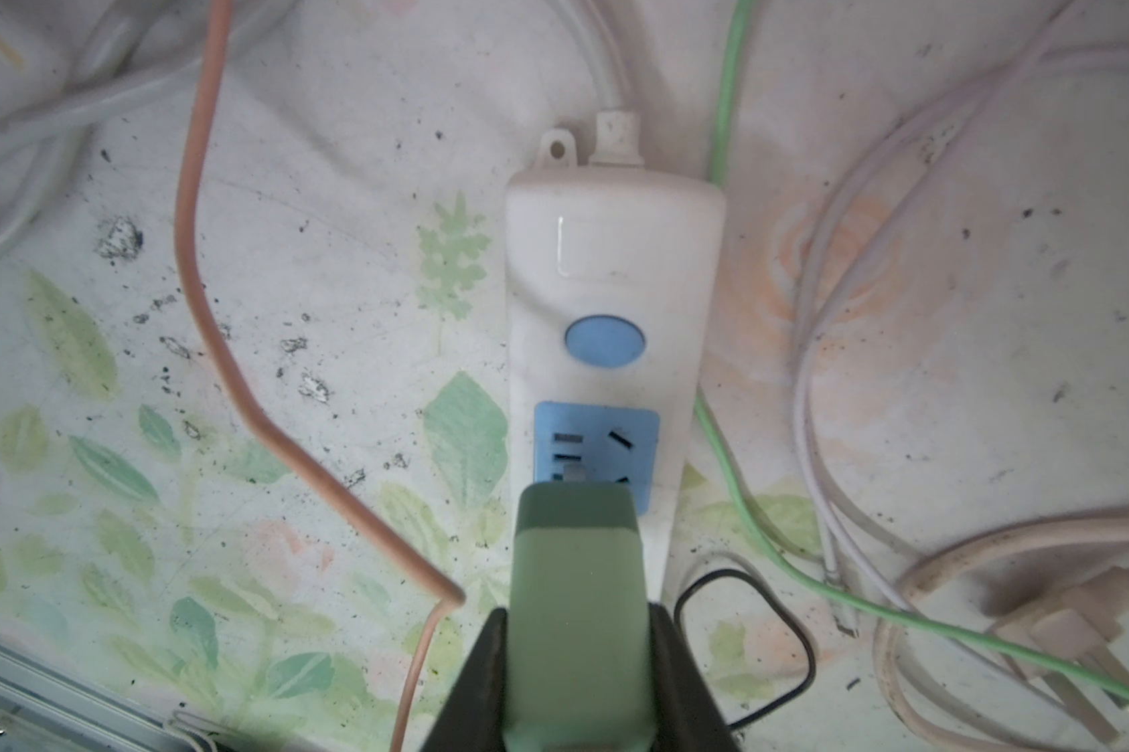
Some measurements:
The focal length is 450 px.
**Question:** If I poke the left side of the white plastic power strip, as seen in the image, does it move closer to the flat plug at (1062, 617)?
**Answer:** Yes

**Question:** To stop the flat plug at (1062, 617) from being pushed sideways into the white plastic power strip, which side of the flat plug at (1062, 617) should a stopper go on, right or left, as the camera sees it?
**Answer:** Left

